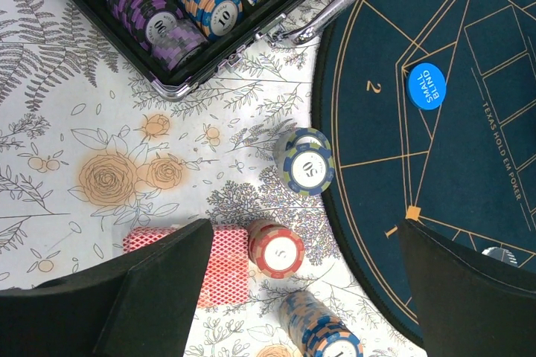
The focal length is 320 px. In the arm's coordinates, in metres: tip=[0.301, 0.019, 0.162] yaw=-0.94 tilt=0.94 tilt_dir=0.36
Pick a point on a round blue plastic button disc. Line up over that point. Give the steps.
Round blue plastic button disc: pixel (426, 78)
Where the gripper would land: (250, 204)
Error right in the picture ≈ 0.186 m
Error up in the picture ≈ 0.134 m
Picture right, in the arm's axes = (cos(yaw), sin(yaw)) = (cos(-0.94), sin(-0.94)) = (0.590, -0.808)
Picture up, in the arm's axes = (-sin(yaw), cos(yaw)) = (0.808, 0.590)
Move = error right · picture right + error up · picture up = 0.186 · (0.590, -0.808) + 0.134 · (0.808, 0.590) = (0.218, -0.071) m
New position = tip + move = (0.301, 0.019) + (0.218, -0.071) = (0.519, -0.052) m
Length of the move = √(0.218² + (-0.071)²) = 0.229 m
Lined up already (within 0.02 m)? 0.229 ≥ 0.02, so no
